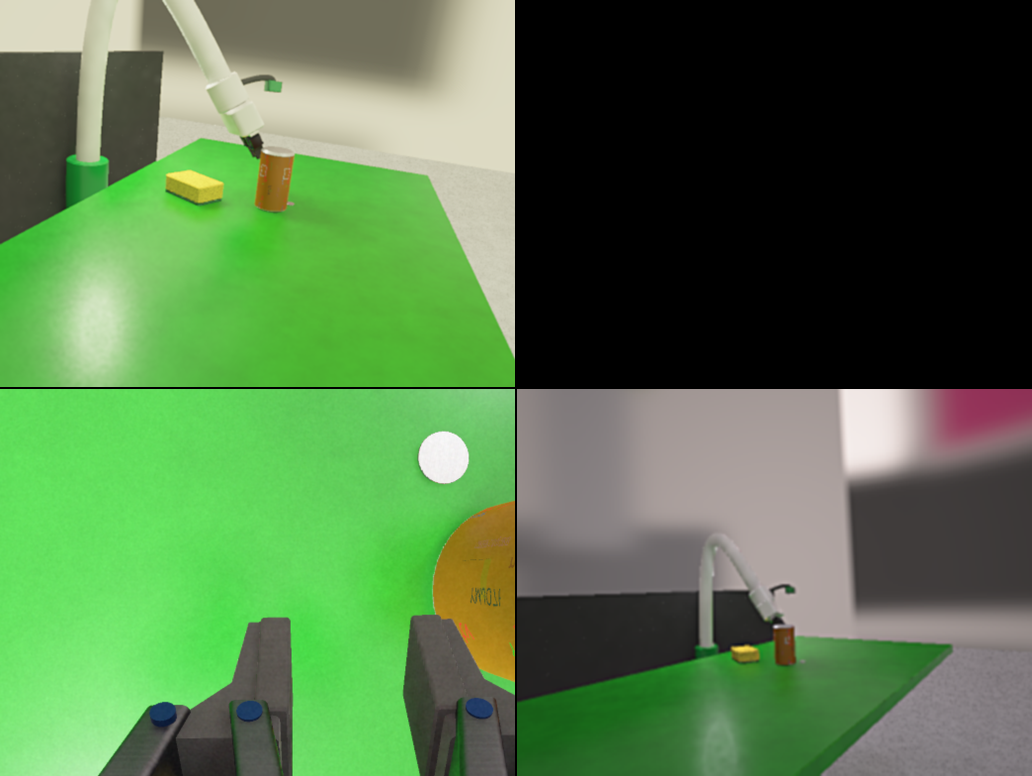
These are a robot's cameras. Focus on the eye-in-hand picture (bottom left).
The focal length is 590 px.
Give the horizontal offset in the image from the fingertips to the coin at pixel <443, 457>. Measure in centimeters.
For the coin at pixel <443, 457>: 4.4 cm right.

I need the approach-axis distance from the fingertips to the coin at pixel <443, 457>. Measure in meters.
Approx. 0.111 m.

